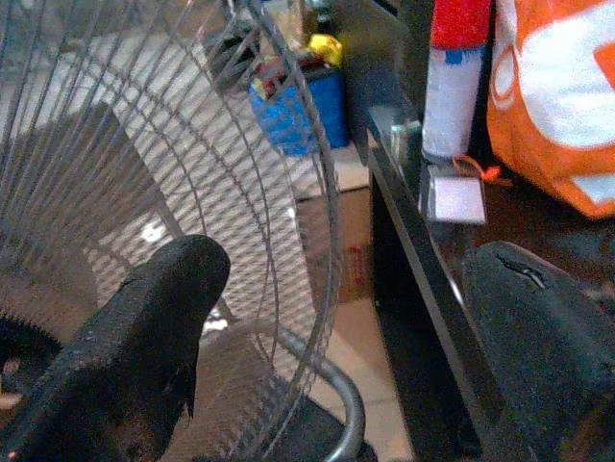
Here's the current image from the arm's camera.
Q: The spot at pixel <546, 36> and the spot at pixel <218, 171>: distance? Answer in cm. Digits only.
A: 31.7
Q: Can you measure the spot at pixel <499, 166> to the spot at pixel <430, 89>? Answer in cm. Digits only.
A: 12.6
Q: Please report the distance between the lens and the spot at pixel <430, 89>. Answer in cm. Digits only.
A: 47.2
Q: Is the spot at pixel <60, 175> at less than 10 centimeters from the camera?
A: No.
